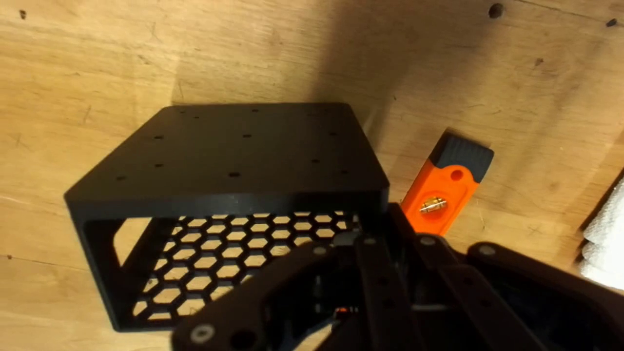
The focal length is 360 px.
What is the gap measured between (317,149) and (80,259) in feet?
0.968

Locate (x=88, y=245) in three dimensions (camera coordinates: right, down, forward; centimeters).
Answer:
(-9.4, 2.8, 15.0)

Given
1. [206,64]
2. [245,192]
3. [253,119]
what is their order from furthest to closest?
[206,64] → [253,119] → [245,192]

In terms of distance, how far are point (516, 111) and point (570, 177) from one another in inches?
3.11

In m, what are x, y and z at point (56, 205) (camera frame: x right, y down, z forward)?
(-0.229, 0.025, 0.318)

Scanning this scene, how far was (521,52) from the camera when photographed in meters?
0.249

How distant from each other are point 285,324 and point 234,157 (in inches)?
3.67

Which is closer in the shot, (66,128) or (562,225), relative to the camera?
(66,128)

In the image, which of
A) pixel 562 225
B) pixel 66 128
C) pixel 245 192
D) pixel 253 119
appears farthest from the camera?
pixel 562 225

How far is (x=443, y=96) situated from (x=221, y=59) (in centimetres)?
16.4

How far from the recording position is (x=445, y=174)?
0.900 feet

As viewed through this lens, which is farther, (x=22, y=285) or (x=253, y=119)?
(x=22, y=285)

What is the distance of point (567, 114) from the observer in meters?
0.268

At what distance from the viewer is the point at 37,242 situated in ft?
1.108

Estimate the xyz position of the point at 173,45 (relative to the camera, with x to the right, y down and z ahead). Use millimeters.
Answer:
(-99, -94, 254)

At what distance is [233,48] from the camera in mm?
253

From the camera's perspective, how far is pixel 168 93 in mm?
270

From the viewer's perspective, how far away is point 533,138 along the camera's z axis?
0.277 meters

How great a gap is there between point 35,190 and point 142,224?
93 mm

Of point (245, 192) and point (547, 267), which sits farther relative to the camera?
point (245, 192)

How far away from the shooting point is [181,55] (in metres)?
0.256

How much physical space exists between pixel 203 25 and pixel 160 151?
111 millimetres

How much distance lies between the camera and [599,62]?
0.820 feet
